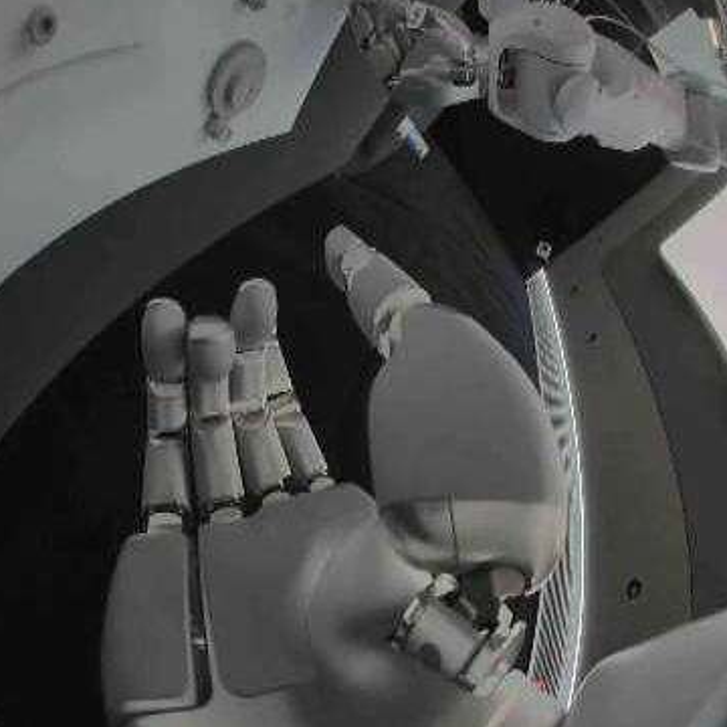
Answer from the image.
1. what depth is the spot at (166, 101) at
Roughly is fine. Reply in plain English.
Depth: 13 cm.
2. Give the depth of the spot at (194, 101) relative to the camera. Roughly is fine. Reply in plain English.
Roughly 15 cm.
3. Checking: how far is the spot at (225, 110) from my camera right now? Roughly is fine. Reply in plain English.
Roughly 17 cm.
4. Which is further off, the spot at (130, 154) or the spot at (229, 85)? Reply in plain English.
That's the spot at (229, 85).
